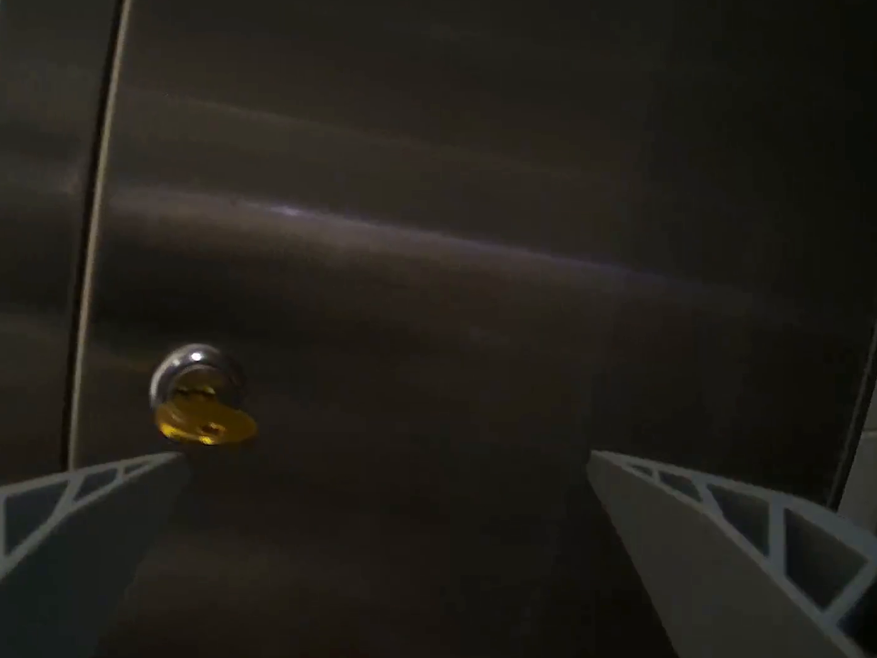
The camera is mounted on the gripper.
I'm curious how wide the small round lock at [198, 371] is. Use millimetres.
Side to side, the width of the small round lock at [198, 371] is about 22mm.
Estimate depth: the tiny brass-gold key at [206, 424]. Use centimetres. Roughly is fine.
Relative to the camera, the tiny brass-gold key at [206, 424] sits at a depth of 14cm.
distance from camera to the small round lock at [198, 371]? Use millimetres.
From where the picture was taken, the small round lock at [198, 371] is about 145mm away.
